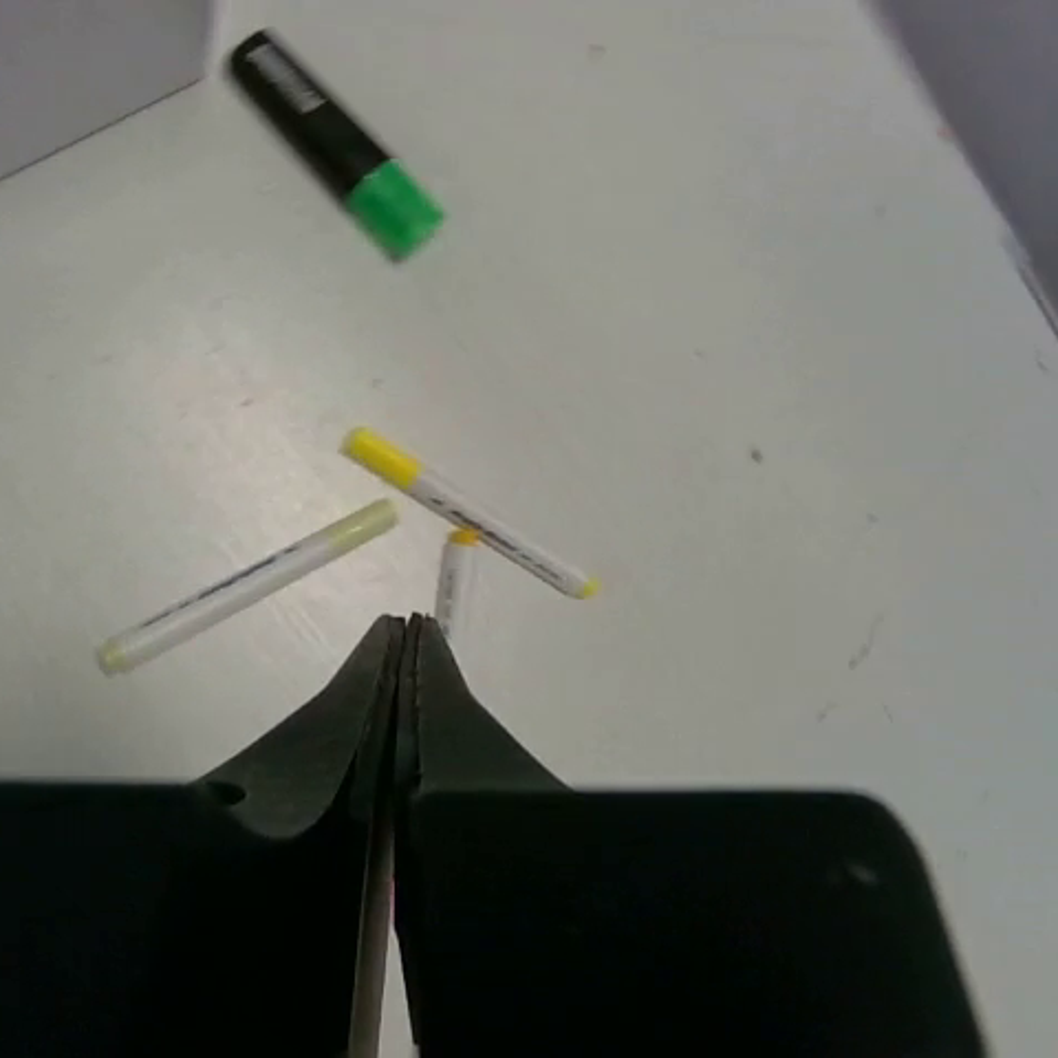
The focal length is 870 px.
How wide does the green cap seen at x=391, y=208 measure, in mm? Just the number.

35

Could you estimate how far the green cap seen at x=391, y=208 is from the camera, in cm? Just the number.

35.1

